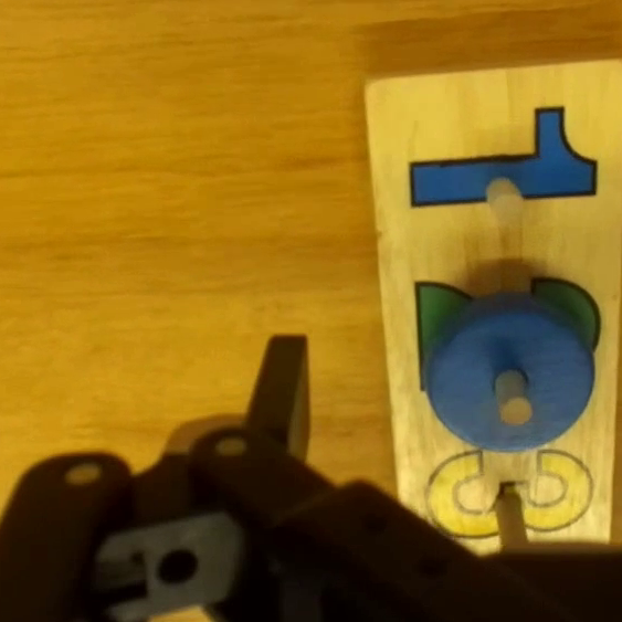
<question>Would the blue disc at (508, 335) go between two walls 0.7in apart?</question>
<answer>no</answer>
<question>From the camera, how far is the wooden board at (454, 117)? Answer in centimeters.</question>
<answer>16.7</answer>
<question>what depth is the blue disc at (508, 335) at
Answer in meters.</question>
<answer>0.172</answer>
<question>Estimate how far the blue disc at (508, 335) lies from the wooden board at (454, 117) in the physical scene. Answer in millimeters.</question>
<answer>47</answer>
